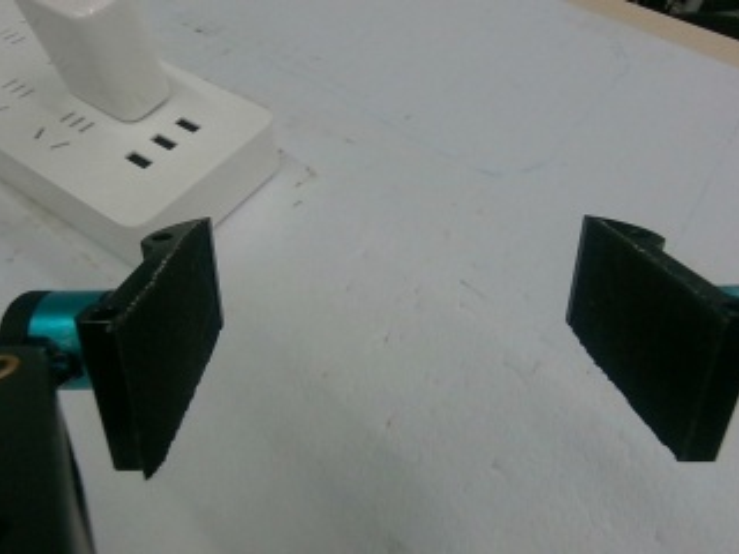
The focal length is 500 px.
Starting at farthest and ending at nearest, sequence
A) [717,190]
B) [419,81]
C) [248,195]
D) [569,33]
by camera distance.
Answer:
[569,33], [419,81], [717,190], [248,195]

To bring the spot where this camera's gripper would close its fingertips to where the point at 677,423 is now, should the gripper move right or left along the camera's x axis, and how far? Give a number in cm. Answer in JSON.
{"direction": "right", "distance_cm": 4.3}

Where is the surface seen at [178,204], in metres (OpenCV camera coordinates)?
(-0.074, -0.028, 0.194)

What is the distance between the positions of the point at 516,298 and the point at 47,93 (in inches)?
9.07

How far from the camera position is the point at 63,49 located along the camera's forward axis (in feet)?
0.652

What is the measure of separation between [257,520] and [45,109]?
198 mm

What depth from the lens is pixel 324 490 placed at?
0.161m

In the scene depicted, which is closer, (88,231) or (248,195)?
(88,231)

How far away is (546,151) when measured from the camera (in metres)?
0.268

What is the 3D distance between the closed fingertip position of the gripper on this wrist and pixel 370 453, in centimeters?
7.8

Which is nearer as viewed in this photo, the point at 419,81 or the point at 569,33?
the point at 419,81

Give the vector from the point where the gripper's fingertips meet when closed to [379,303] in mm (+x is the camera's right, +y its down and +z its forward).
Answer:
(-1, 4, 93)

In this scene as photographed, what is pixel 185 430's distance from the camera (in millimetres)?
169

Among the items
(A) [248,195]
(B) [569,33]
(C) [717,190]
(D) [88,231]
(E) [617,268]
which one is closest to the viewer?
(E) [617,268]

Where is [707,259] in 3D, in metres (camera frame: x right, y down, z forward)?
(0.153, -0.008, 0.230)

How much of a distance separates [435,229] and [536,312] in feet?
0.189

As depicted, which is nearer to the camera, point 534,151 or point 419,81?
point 534,151

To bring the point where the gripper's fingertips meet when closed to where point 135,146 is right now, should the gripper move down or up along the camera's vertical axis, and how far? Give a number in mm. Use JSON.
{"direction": "up", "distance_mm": 62}

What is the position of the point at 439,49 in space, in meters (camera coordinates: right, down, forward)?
(0.045, -0.146, 0.322)

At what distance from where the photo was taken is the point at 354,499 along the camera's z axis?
0.526ft

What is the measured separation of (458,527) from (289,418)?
0.213ft

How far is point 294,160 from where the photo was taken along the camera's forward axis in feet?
0.828

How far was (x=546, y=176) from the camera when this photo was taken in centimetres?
25.6

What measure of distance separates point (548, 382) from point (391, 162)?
0.427ft

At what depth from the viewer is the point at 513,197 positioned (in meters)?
0.246

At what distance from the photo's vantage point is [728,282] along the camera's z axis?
0.223 m

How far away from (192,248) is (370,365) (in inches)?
4.07
